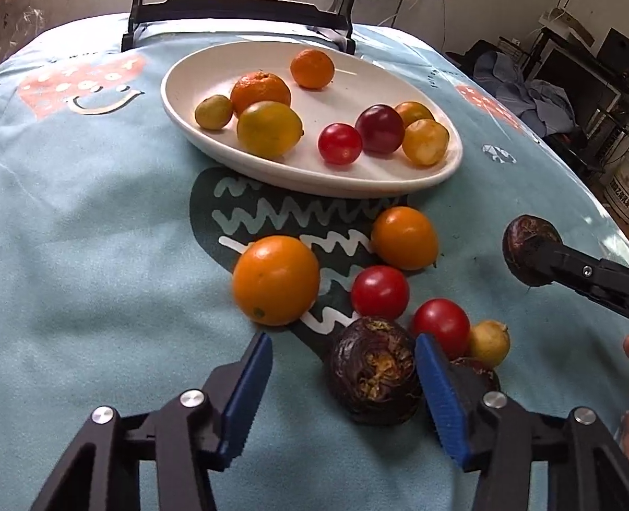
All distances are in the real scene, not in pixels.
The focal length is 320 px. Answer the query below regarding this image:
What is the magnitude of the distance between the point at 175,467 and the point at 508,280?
22.1cm

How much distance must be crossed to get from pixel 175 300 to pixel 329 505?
0.360ft

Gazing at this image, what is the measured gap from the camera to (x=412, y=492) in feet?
0.342

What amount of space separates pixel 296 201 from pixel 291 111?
0.059 m

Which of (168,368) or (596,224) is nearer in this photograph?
(168,368)

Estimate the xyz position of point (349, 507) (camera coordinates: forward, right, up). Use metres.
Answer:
(0.098, 0.011, -0.100)

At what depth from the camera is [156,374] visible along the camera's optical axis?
0.116m

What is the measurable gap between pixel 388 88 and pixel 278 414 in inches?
12.91

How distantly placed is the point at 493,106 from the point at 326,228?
17.21 inches

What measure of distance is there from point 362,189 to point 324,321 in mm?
73

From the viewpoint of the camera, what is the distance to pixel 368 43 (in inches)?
19.64

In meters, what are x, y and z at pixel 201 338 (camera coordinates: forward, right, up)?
(0.130, -0.050, -0.036)

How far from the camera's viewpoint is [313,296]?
0.138 metres

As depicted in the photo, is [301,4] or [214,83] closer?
[214,83]

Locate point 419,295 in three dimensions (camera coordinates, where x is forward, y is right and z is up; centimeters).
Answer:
(17.3, 5.9, -2.3)

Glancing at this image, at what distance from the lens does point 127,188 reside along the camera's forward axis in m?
0.165

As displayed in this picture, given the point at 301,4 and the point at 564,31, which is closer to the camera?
the point at 301,4

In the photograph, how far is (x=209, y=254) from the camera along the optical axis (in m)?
0.160

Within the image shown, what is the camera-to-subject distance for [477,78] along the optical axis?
0.971m

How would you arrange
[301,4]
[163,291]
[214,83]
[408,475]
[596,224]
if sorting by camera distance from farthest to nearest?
[301,4]
[596,224]
[214,83]
[163,291]
[408,475]

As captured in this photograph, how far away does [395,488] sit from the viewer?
105 millimetres

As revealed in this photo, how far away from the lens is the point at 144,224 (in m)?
0.159

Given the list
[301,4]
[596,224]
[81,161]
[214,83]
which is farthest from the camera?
[301,4]
